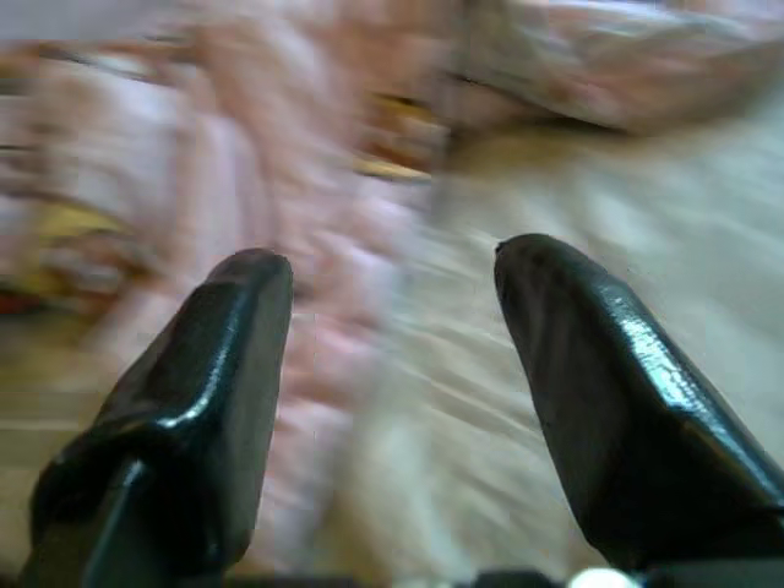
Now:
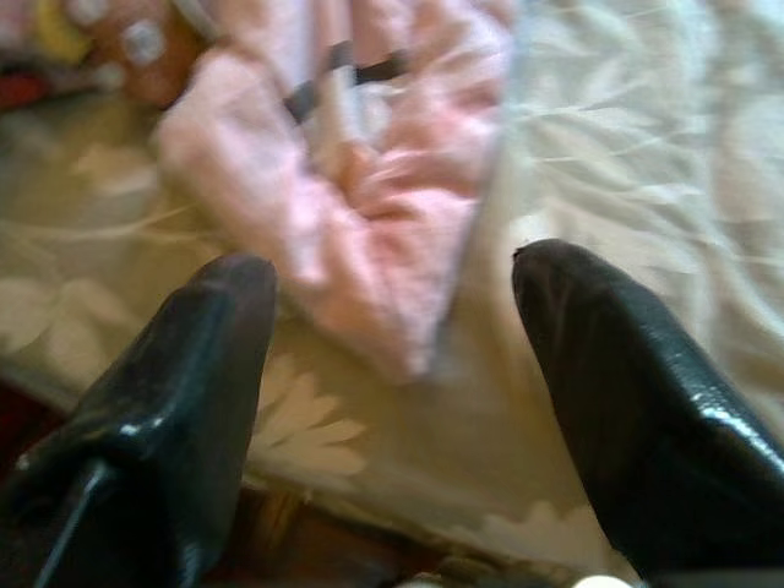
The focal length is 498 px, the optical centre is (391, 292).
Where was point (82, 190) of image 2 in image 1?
[37, 389]
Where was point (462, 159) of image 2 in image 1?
[342, 380]
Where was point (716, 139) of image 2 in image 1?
hidden
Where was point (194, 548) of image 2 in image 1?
on the gripper
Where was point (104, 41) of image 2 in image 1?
[68, 282]
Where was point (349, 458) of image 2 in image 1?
out of view
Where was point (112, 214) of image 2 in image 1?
[55, 412]
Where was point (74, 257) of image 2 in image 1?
[16, 449]
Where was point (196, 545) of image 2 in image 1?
on the gripper
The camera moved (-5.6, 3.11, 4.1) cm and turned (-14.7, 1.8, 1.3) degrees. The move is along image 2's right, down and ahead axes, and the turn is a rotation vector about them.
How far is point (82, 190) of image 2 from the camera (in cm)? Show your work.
In image 1: (37, 389)
Lens distortion: small
Corrected for the turn = (37, 389) rotated by (14.7, -1.8, -1.3) degrees = (21, 269)
Shift in y = 269 - 190 = 79 px
Pixels from centre = 269 - 292 = -23 px
Depth = (focal length * move down - pixels from centre * move ahead) / shift = (498 * 3.11 - (-23) * 4.1) / 79 = (1548.78 - (-94.3)) / 79 = 1643.08 / 79 = 20.8 cm
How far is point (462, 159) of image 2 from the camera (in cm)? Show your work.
In image 1: (342, 380)
Lens distortion: small
Corrected for the turn = (342, 380) rotated by (14.7, -1.8, -1.3) degrees = (327, 253)
Shift in x = 327 - 462 = -135 px
Pixels from centre = 327 - 391 = -64 px
Depth = (focal length * move right - pixels from centre * move ahead) / shift = (498 * (-5.6) - (-64) * 4.1) / (-135) = (-2788.8 - (-262.4)) / (-135) = -2526.4 / (-135) = 18.7 cm
